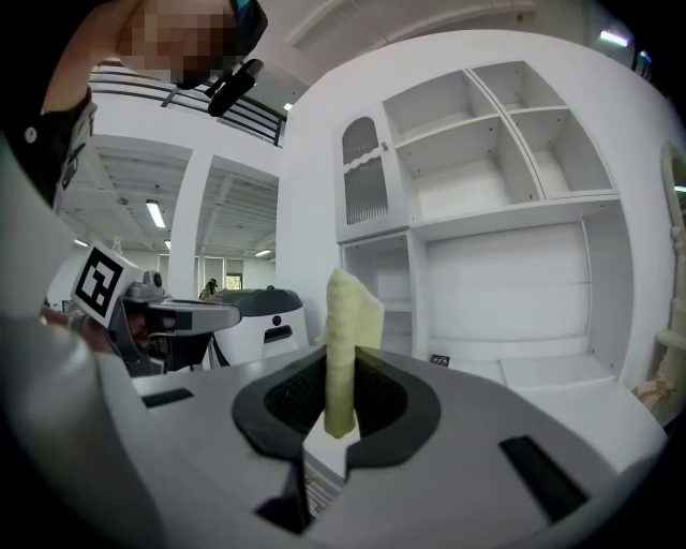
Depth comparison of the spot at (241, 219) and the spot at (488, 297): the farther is the spot at (241, 219).
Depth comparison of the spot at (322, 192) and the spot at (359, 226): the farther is the spot at (322, 192).
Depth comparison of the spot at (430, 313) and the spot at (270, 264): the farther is the spot at (270, 264).
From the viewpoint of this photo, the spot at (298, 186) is 1394 mm away.
